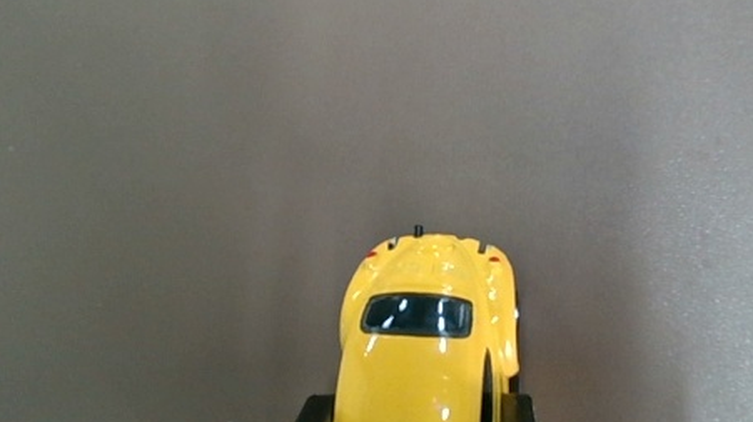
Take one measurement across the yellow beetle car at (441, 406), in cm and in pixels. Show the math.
True size ≈ 3.6 cm
Edges: (335, 400), (500, 410)
Size in the image = √((500 - 335)² + (410 - 400)²) = 165 px
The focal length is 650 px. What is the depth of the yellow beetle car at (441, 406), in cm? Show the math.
Depth = focal length · true size / size in the image = 650 · 3.6 / 165 = 14.2 cm
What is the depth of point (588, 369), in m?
0.170
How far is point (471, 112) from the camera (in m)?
0.186
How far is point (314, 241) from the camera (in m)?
0.190
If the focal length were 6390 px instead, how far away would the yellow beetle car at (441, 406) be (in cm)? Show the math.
Depth = focal length · true size / size in the image = 6390 · 3.6 / 165 = 139.4 cm
